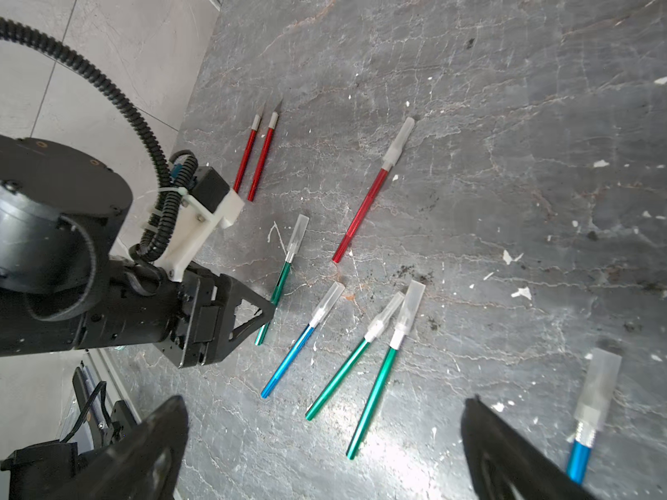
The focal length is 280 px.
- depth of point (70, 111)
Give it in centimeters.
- approximately 47.5 centimeters
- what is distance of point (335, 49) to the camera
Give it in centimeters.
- approximately 33.6 centimeters
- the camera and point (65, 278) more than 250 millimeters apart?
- no
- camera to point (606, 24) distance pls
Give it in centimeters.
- approximately 19.6 centimeters
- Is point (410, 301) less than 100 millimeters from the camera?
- no
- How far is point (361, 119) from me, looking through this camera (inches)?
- approximately 11.6 inches
